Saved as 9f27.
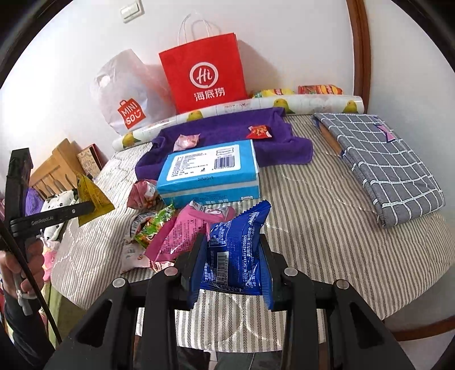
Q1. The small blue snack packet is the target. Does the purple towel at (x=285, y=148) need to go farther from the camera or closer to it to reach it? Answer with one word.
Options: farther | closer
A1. closer

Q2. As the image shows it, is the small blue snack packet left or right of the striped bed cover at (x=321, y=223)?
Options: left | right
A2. left

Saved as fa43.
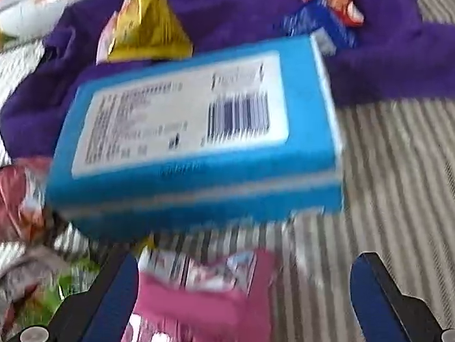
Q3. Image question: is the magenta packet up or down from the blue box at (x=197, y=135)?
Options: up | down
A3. down

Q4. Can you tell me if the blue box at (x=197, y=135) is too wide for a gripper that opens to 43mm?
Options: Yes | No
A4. Yes

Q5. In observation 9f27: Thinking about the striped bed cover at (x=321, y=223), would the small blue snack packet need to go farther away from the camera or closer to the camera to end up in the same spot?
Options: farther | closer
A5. farther

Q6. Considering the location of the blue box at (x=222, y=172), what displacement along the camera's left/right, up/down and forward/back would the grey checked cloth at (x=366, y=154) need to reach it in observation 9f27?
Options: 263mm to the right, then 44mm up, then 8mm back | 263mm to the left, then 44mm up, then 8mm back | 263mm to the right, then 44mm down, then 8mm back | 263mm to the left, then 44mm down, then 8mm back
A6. 263mm to the left, then 44mm down, then 8mm back

